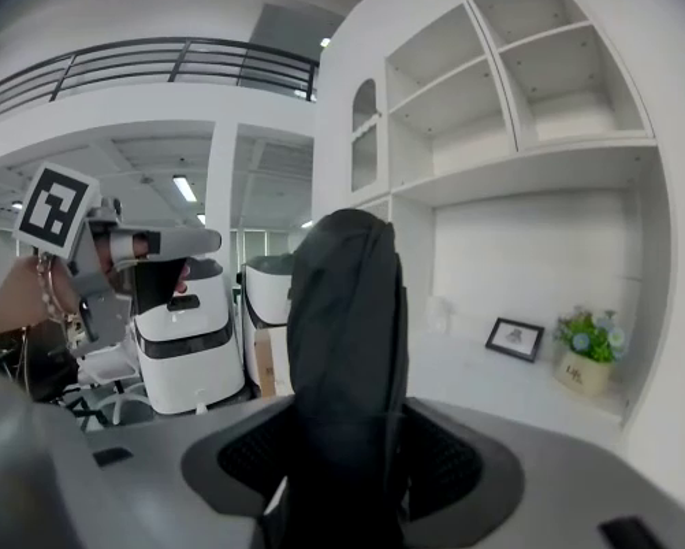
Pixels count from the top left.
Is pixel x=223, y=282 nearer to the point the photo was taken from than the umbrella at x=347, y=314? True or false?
False
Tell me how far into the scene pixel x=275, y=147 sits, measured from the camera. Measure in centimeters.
225.0 centimeters
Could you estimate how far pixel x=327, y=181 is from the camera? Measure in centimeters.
164.5 centimeters
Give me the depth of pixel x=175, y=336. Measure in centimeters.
85.0 centimeters
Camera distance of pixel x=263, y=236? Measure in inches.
200.7 inches
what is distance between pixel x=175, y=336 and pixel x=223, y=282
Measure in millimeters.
398 millimeters
